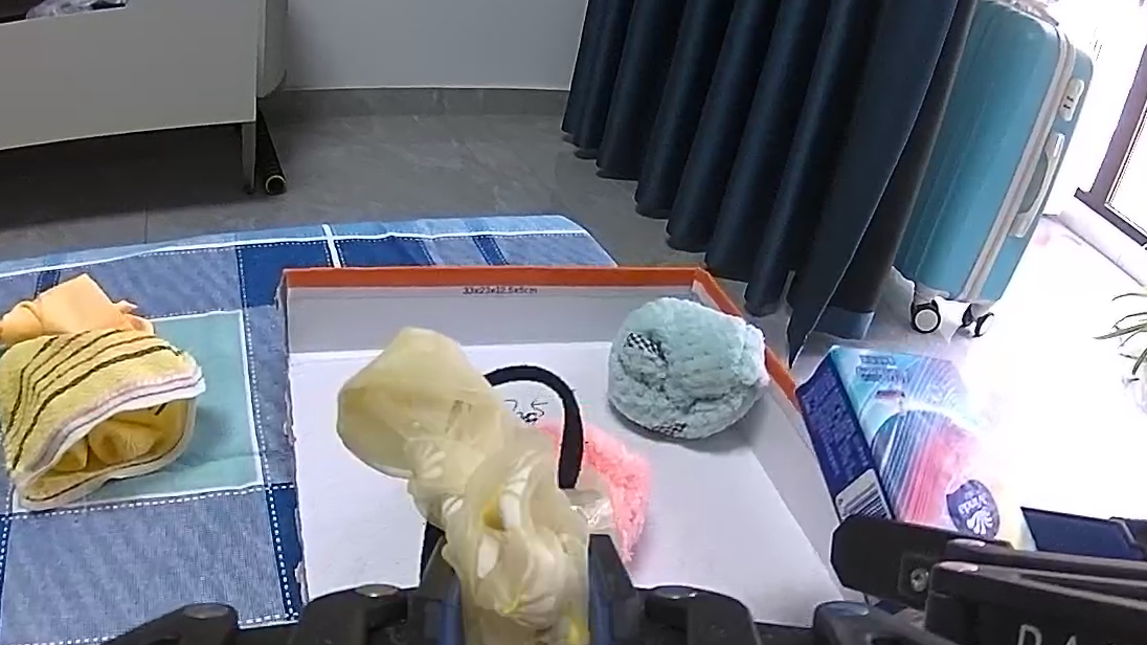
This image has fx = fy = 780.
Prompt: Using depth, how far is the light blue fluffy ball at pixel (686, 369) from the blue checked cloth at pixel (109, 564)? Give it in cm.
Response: Approximately 25.4 cm.

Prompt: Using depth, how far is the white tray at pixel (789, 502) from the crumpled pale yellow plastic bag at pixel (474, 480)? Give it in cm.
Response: Approximately 24.4 cm.

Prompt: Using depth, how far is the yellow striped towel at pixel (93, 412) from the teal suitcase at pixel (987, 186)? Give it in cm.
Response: Approximately 129.7 cm.

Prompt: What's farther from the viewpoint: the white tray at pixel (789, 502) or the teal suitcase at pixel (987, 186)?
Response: I'd go with the teal suitcase.

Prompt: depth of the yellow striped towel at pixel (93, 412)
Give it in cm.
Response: 25.7 cm, roughly.

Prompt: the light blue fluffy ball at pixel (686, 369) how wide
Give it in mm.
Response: 71 mm or so.

